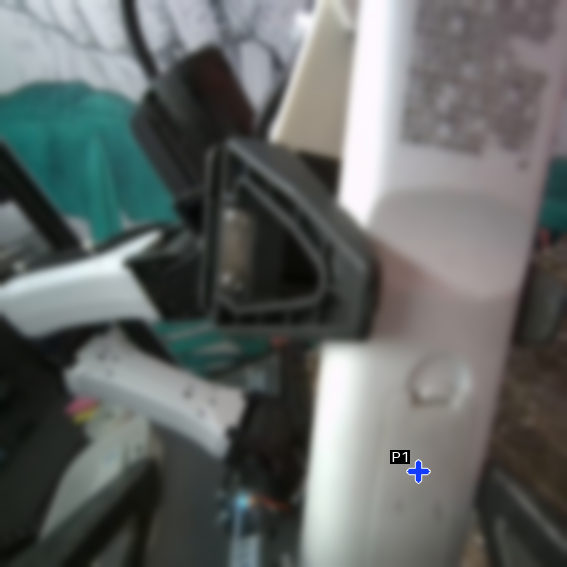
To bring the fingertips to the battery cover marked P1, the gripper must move 28 mm right, 13 mm up and 9 mm back.
